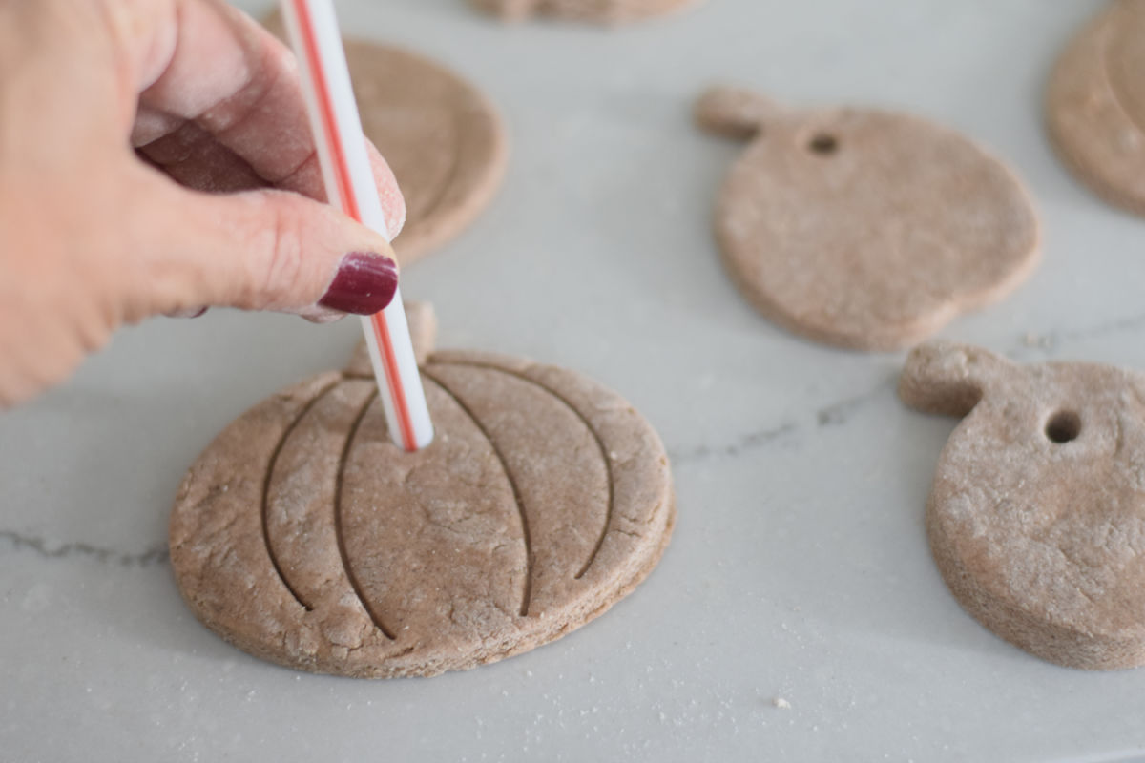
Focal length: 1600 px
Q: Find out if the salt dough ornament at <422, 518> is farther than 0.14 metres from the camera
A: yes
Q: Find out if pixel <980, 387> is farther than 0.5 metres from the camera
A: no
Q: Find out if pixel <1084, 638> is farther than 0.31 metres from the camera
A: no
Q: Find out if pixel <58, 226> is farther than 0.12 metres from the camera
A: yes
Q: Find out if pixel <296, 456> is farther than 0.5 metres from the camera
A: no
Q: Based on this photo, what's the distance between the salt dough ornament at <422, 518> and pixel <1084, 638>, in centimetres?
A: 10.6 centimetres
